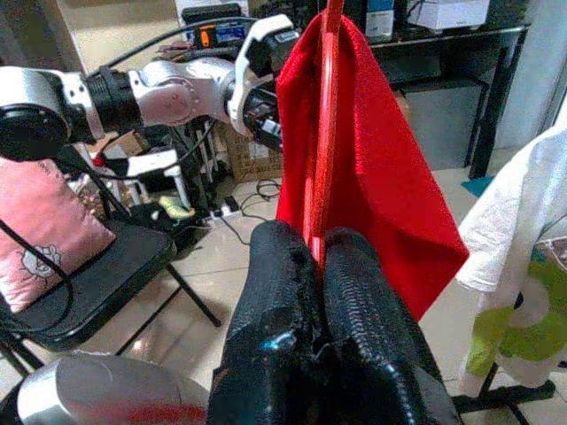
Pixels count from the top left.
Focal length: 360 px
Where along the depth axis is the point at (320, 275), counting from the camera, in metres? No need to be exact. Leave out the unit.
0.08
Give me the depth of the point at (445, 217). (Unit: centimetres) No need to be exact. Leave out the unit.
14
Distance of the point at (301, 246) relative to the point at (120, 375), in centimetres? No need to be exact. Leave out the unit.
36
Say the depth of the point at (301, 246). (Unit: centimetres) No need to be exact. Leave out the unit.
8
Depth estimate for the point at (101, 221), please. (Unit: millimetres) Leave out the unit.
1097
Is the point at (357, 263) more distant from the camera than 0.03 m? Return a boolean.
true
